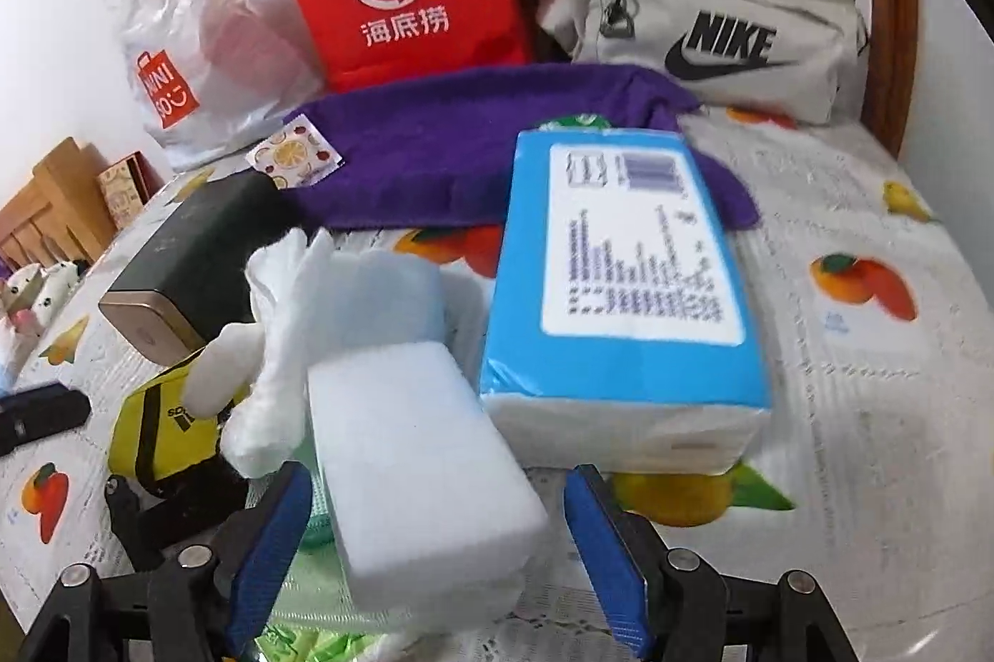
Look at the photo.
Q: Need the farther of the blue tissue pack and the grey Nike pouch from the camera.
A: the grey Nike pouch
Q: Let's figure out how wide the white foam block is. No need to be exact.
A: 5 centimeters
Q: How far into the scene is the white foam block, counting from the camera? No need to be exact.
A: 10 centimeters
